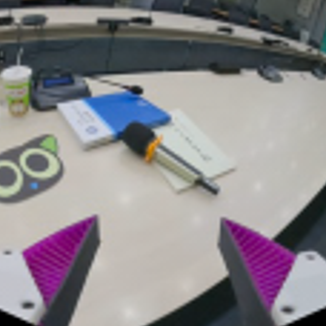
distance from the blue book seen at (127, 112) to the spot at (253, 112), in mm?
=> Roughly 565 millimeters.
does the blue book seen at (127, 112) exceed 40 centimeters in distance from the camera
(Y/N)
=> Y
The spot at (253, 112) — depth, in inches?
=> It's roughly 39.5 inches from the lens.
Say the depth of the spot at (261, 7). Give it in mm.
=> Approximately 7883 millimeters.
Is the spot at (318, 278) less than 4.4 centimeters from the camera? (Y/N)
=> N
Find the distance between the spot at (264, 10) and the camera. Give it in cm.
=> Roughly 787.1 centimeters from the viewpoint.
